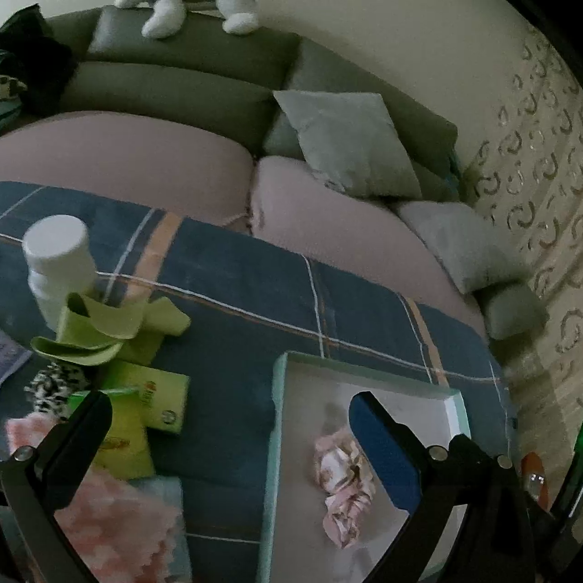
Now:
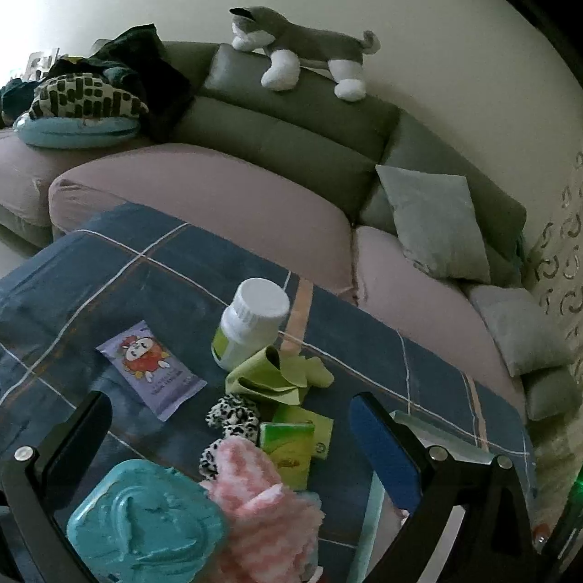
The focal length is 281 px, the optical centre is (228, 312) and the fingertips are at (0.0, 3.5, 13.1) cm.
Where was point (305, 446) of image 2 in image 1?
[130, 417]
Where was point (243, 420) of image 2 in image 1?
[53, 392]
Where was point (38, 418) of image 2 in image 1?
out of view
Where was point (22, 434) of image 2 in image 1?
out of view
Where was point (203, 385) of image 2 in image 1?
[28, 356]
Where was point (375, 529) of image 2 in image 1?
[273, 513]
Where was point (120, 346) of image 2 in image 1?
out of view
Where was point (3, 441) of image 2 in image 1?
out of view
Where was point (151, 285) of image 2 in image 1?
out of view
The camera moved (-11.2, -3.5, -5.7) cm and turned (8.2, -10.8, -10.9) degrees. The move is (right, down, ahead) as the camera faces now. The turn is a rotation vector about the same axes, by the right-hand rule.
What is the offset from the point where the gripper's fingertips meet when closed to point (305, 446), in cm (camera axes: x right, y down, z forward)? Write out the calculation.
Same point in image 1: (130, 417)
Lens distortion: too large to triangulate
Estimated depth ≈ 21.7 cm
Right of the camera ≈ 6.6 cm
Down from the camera ≈ 11.6 cm
From the fingertips = (right, down, depth) - fingertips = (6.6, 11.6, 21.7) - (0.0, 3.5, 13.1) = (6.6, 8.1, 8.6) cm
Would the fingertips close on that exact spot? no
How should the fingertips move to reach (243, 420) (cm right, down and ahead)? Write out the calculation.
Same point in image 1: (53, 392)
Lens distortion: too large to triangulate
Estimated depth ≈ 22.9 cm
Right of the camera ≈ 1.2 cm
Down from the camera ≈ 9.3 cm
From the fingertips = (right, down, depth) - fingertips = (1.2, 9.3, 22.9) - (0.0, 3.5, 13.1) = (1.2, 5.8, 9.8) cm
Would the fingertips close on that exact spot? no
